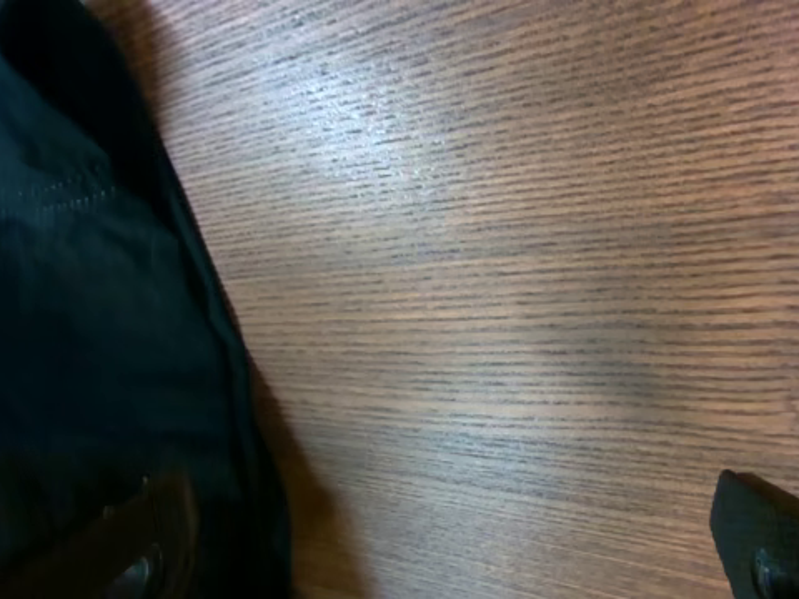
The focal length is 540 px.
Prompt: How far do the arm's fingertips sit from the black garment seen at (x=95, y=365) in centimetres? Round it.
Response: 18

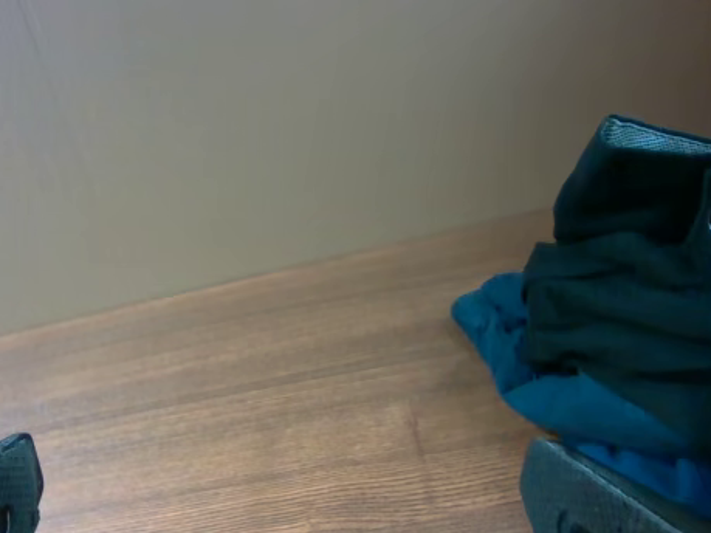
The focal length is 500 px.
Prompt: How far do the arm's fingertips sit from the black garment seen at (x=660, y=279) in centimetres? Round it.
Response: 21

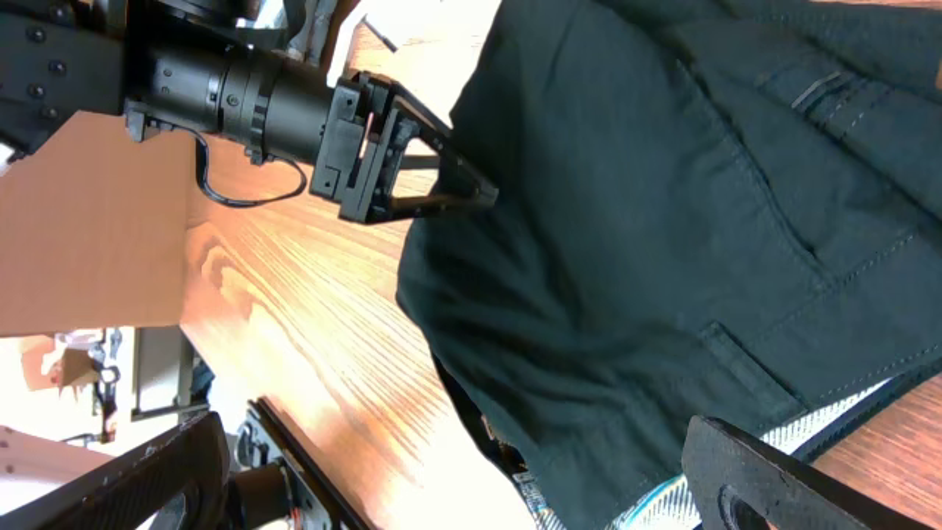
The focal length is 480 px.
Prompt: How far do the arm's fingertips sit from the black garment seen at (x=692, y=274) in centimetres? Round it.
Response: 17

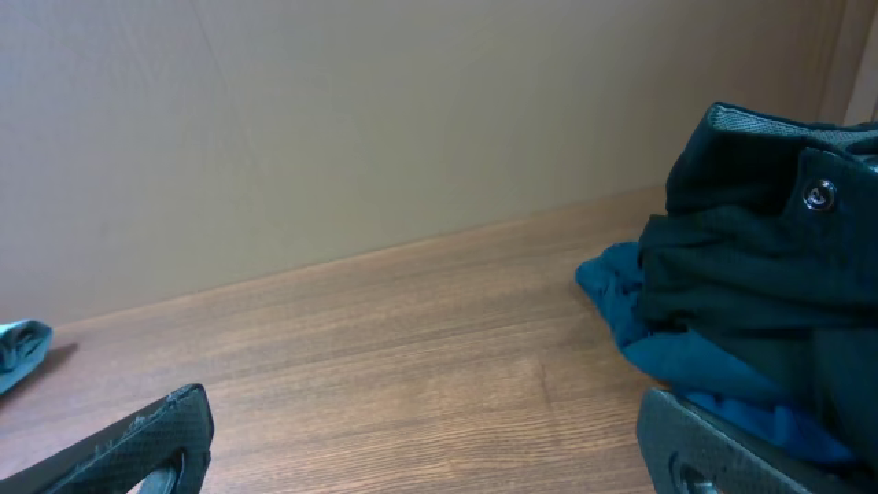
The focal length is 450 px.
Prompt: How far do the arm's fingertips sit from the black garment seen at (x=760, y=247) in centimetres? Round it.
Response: 21

